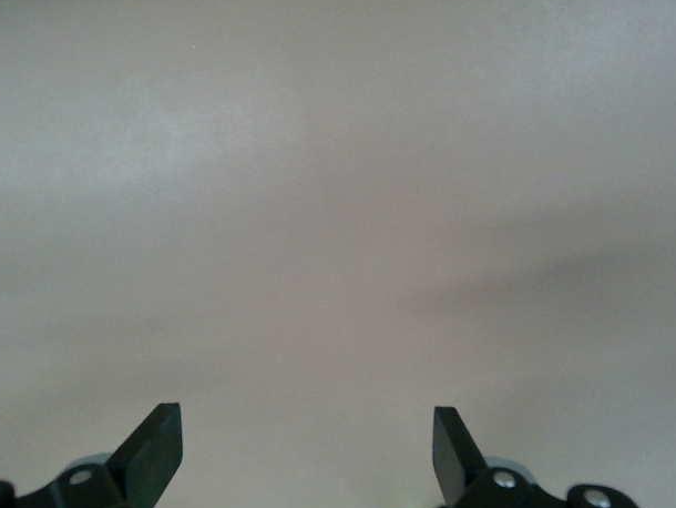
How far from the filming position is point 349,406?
0.603m

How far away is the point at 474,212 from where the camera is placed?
53.8 centimetres

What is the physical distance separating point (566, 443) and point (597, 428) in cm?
4.7

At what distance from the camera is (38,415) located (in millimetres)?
622

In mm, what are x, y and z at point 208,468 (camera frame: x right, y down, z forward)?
(-193, 321, 634)

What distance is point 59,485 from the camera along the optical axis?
10.2 centimetres

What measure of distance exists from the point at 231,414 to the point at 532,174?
51.9cm

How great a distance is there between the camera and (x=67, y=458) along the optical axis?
637 mm

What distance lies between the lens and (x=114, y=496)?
10.4 cm

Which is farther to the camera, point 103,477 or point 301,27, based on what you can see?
point 301,27

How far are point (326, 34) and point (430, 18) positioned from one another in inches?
4.76

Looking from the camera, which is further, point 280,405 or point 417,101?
point 280,405

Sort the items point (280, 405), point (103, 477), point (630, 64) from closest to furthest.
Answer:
point (103, 477)
point (630, 64)
point (280, 405)

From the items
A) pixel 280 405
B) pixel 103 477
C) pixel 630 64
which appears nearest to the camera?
pixel 103 477

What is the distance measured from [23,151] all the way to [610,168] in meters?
0.730

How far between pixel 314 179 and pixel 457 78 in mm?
207

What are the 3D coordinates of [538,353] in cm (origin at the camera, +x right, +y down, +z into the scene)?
(27.2, 13.5, 57.7)

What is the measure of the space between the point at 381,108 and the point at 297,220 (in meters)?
0.171

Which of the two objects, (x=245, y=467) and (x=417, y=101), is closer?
(x=417, y=101)

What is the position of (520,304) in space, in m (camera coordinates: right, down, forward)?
(0.241, 0.067, 0.562)

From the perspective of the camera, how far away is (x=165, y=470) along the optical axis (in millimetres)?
137

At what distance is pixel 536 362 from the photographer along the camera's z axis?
580 mm

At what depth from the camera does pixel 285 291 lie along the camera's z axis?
568 mm
